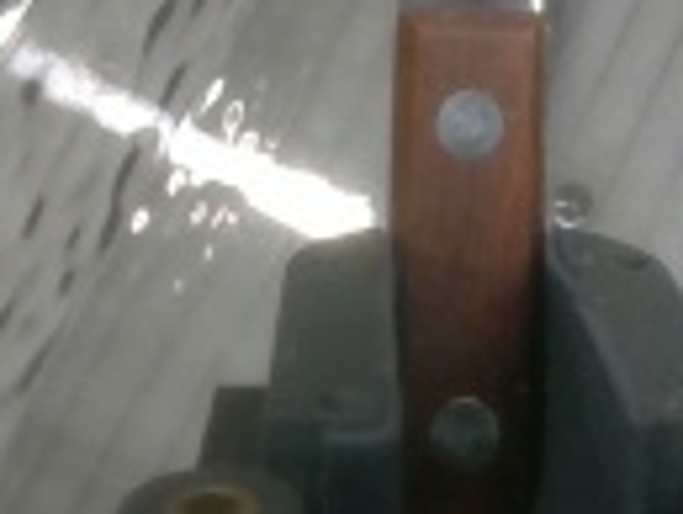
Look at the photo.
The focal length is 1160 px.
Compare the depth of point (267,87) and point (532,500). Which is farther?

point (267,87)

Find the depth of point (177,495). I need it in m.

approx. 0.069 meters

For this image, is the camera closer to point (675,463) or not, when compared with point (50,463)?

yes

What's nearer the camera in this picture, point (13,288) or point (246,39)?

point (13,288)

In three-dimensional space, how far apart are point (50,463) and point (13,288), in m?

approx. 0.042 meters

